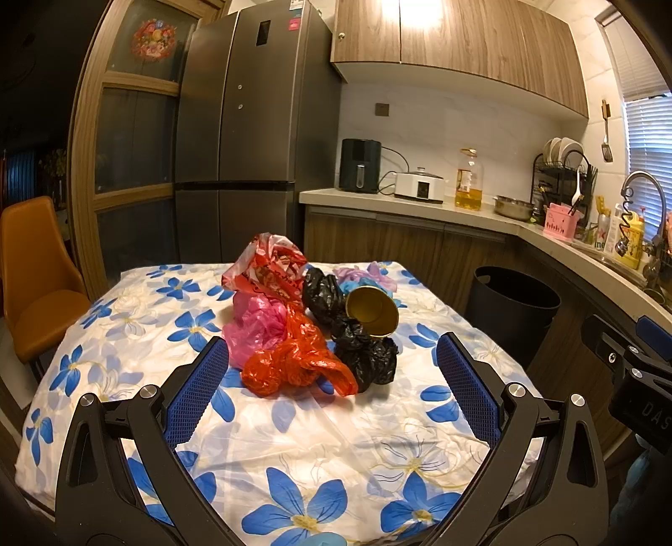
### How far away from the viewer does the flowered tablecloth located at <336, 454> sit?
The depth is 20.4cm.

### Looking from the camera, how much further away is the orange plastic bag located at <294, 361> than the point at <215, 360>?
About 16.3cm.

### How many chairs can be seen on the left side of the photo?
There is one chair.

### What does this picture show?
A gripper reaches toward a pile of crumpled plastic bags and an open can on a flower-patterned tablecloth in a kitchen.

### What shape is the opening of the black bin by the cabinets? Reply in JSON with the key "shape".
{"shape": "round"}

